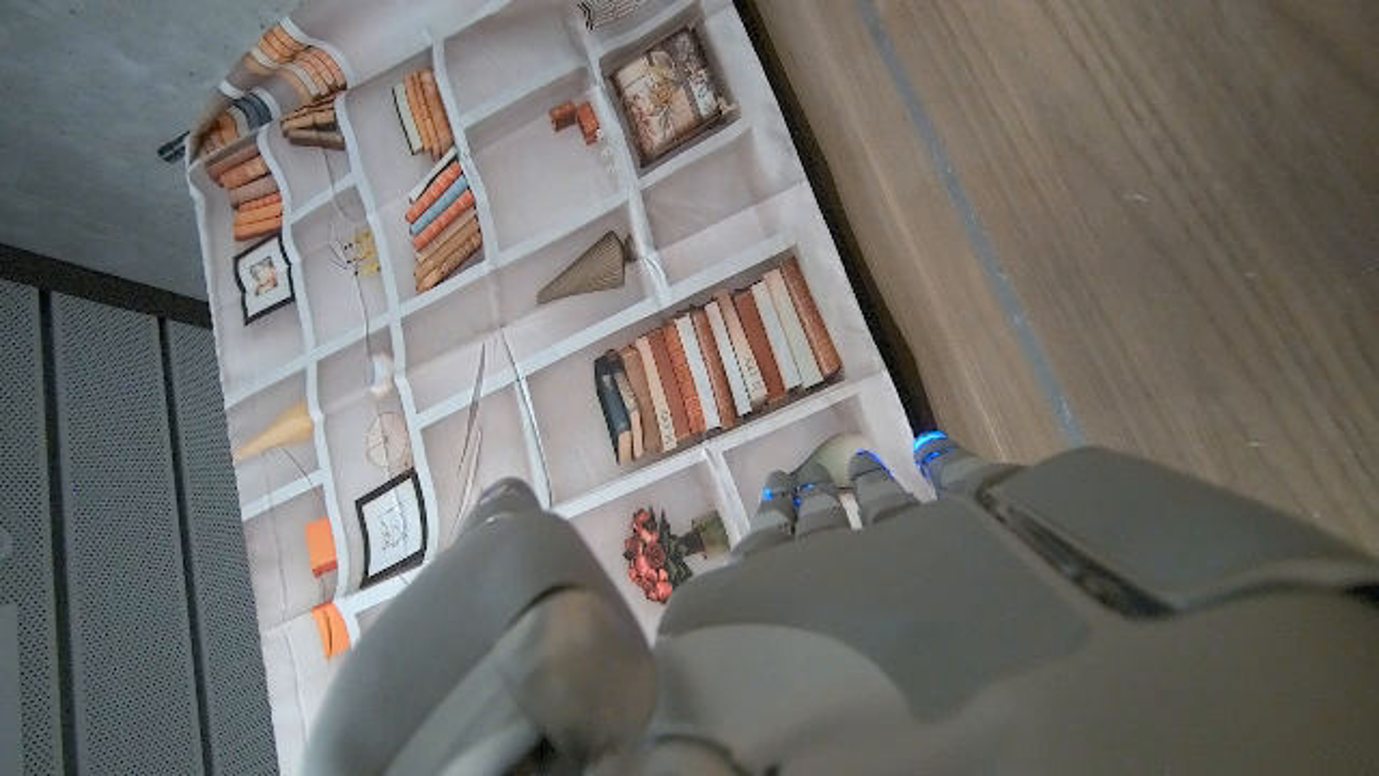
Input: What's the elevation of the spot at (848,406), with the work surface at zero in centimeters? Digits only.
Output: 7.1
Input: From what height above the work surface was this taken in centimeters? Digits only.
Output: 13.6
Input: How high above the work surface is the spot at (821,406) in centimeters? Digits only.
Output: 9.5
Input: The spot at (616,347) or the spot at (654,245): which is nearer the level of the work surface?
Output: spot at (654,245)
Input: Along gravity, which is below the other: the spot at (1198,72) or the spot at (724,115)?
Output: spot at (1198,72)
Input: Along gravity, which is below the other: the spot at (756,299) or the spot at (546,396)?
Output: spot at (756,299)
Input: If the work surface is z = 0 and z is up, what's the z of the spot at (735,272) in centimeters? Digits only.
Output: 12.9
